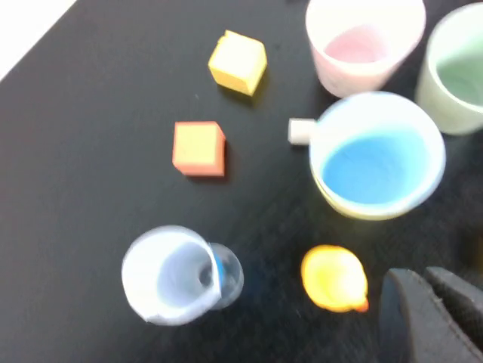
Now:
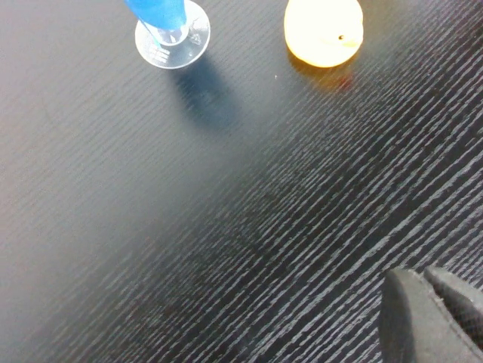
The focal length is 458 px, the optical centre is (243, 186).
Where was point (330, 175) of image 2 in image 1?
out of view
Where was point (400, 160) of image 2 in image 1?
out of view
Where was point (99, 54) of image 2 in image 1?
hidden
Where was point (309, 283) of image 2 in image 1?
out of view
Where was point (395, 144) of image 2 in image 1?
out of view
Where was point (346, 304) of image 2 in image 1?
out of view
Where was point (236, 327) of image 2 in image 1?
out of view
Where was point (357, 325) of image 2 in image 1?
out of view
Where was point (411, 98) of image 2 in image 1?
hidden
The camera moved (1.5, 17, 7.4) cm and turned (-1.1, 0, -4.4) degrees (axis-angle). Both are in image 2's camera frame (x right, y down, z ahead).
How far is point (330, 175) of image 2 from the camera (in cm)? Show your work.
Same point in image 1: out of view, so can't triangulate
Depth ≈ 28.8 cm
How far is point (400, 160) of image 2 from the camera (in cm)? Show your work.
Same point in image 1: out of view, so can't triangulate
Depth ≈ 28.6 cm
